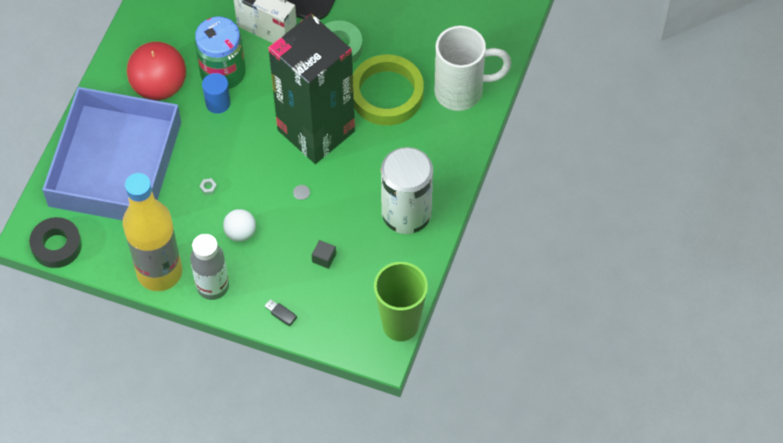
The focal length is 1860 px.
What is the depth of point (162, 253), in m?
2.323
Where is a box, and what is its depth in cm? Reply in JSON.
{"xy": [266, 17], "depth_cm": 254.1}
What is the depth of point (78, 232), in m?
2.429
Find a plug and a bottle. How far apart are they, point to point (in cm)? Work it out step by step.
Plug: at (281, 313), depth ≈ 238.3 cm
Bottle: at (209, 268), depth ≈ 232.8 cm
Gap across the image ≈ 10.5 cm
Depth gap = 238.3 − 232.8 = 5.5 cm
Straight-line distance = √(gap across the image² + depth gap²) = √(10.5² + 5.5²) = 11.9 cm
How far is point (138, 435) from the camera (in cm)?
319.5
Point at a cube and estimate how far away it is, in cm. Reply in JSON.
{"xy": [323, 254], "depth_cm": 240.6}
